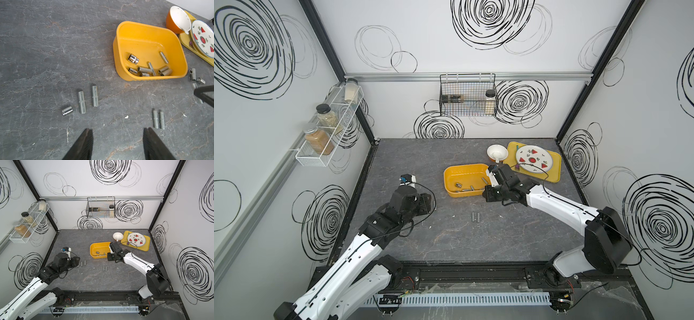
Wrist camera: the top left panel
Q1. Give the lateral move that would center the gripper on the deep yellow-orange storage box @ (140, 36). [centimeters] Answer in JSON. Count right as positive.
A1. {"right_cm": 8.1}

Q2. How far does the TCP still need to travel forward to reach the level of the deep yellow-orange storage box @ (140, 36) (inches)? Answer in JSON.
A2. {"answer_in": 13.2}

